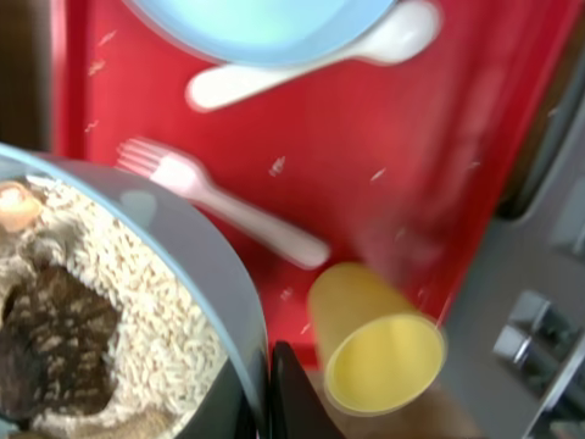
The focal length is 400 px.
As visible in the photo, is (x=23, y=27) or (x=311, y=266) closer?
(x=23, y=27)

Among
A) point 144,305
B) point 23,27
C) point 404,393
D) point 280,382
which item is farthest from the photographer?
point 404,393

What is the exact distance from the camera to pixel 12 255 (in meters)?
0.110

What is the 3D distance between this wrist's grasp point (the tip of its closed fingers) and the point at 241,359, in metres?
0.024

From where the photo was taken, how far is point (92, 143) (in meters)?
0.236

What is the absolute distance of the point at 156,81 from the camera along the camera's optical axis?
230 millimetres

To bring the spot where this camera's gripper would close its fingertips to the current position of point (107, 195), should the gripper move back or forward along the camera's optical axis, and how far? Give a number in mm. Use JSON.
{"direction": "back", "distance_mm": 23}

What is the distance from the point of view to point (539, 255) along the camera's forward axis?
0.282 m

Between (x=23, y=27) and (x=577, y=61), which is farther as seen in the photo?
(x=577, y=61)

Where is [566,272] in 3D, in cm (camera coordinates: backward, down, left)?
(-26.4, 3.4, -17.6)

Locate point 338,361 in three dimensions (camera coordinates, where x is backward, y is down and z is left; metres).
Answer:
(-0.251, 0.089, -0.028)

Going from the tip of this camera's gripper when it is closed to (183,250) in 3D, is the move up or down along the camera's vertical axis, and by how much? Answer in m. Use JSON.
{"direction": "up", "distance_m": 0.028}

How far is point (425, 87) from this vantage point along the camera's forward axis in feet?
0.874

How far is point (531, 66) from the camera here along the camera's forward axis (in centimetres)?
27.0

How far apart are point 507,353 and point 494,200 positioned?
115mm

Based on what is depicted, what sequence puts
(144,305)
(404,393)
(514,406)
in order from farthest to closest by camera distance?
(514,406)
(404,393)
(144,305)

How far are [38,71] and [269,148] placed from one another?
0.470ft

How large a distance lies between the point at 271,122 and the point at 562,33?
0.628 ft

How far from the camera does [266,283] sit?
300mm

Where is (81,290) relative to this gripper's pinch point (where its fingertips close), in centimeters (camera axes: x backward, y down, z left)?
(-1.8, -1.3, 5.6)

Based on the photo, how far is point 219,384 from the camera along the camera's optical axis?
0.069 metres

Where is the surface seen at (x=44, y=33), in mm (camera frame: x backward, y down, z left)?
(-210, -104, 138)

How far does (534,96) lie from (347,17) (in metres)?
0.139

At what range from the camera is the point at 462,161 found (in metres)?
0.294

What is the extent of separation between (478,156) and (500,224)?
58 millimetres

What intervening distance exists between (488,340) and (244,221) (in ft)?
0.699

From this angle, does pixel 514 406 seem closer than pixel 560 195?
No
